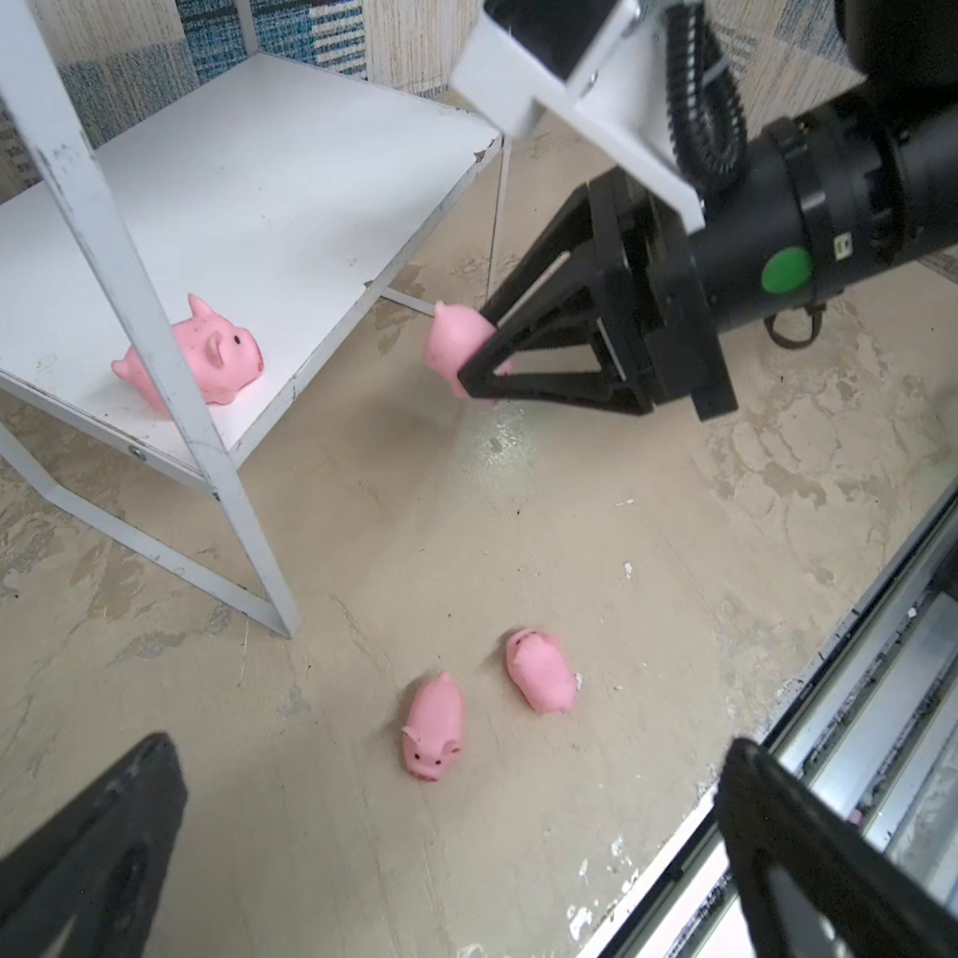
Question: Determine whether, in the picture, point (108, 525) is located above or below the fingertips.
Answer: Above.

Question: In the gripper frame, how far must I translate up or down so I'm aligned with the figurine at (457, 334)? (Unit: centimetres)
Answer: 3 centimetres up.

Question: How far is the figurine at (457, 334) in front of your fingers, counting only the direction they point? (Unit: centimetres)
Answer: 18 centimetres.

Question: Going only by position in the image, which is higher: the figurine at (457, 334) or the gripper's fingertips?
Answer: The figurine at (457, 334).

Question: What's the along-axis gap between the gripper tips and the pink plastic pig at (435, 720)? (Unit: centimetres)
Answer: 14 centimetres.

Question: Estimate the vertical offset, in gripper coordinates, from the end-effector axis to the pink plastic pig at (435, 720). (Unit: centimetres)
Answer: 15 centimetres down.

